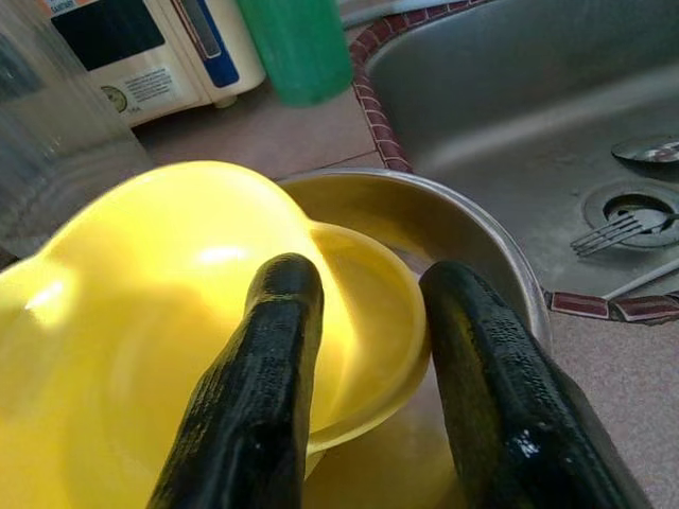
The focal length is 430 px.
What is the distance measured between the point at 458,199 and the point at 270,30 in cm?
18.4

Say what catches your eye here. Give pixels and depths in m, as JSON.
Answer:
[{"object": "fork", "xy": [620, 224], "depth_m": 0.363}, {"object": "steel dish", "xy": [467, 228], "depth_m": 0.152}]

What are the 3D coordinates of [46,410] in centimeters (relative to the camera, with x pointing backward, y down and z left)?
(-13.2, 4.9, 9.3)

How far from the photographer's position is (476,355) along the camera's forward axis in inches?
2.67

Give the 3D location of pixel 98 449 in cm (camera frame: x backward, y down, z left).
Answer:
(-12.9, 6.0, 7.5)

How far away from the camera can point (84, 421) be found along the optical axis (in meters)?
0.133

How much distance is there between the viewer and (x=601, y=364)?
134 millimetres

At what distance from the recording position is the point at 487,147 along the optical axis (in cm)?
44.0

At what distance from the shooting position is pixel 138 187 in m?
0.134

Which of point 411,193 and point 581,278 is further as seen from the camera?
point 581,278

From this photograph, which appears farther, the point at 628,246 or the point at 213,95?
the point at 628,246

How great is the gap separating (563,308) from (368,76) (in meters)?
0.253

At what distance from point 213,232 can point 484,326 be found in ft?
0.324

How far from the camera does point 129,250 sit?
0.472ft

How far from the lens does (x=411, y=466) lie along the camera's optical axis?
0.129 m

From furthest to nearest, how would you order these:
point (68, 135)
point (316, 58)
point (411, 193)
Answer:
point (316, 58) > point (68, 135) > point (411, 193)

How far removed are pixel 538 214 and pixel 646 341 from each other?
0.897 feet

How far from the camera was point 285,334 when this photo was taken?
69 mm
